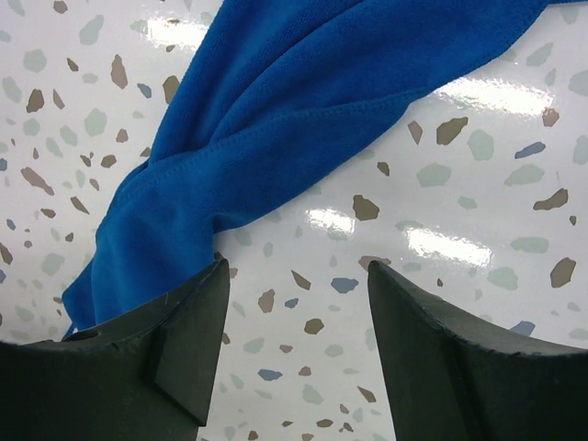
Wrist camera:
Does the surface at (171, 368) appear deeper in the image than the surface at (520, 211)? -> No
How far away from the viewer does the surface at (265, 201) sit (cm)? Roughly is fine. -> Its depth is about 23 cm.
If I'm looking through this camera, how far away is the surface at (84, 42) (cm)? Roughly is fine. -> Looks like 24 cm.
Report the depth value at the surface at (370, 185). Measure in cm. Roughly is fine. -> Roughly 23 cm from the viewpoint.
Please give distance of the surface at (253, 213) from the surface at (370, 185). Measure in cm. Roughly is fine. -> They're about 8 cm apart.
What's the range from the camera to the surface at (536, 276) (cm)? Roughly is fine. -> I'd say 23 cm.
